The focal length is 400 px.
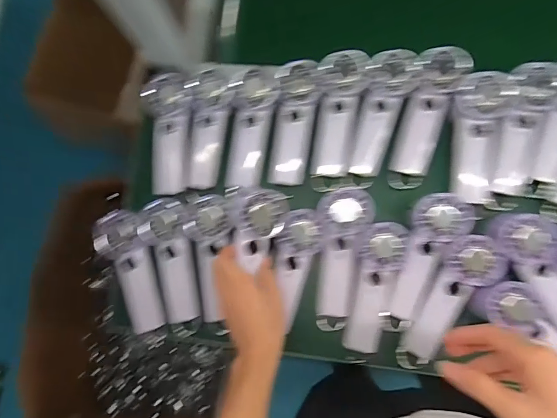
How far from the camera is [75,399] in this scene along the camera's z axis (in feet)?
3.460

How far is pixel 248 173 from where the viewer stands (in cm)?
60.2

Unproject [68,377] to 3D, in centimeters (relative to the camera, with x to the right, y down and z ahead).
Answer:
(-55.9, 44.7, 104.4)

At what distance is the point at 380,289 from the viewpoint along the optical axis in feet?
1.799

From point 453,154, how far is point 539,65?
150 millimetres

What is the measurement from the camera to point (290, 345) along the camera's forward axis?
71.7cm

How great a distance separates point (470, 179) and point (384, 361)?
0.904ft

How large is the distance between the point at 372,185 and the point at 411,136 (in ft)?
0.284

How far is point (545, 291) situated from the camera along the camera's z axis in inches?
21.18

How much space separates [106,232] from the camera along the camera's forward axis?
1.843 feet

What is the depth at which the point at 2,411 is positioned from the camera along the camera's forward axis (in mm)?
1371

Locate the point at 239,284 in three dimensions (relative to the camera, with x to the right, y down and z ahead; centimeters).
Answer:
(-4.7, 9.0, 48.3)

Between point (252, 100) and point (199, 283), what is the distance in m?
0.278

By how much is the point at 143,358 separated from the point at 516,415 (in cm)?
100.2

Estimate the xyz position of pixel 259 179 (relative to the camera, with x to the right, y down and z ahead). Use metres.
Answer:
(-0.029, -0.044, 0.598)

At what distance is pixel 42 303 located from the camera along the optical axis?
0.990 metres

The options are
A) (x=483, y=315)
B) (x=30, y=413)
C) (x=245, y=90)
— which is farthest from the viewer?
(x=30, y=413)

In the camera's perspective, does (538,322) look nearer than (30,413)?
Yes

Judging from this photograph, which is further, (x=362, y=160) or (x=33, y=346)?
(x=33, y=346)

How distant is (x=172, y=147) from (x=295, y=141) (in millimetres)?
190

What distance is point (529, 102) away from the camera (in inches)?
21.31

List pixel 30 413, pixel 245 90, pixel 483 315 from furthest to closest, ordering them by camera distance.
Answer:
pixel 30 413 → pixel 245 90 → pixel 483 315

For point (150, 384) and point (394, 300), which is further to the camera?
point (150, 384)
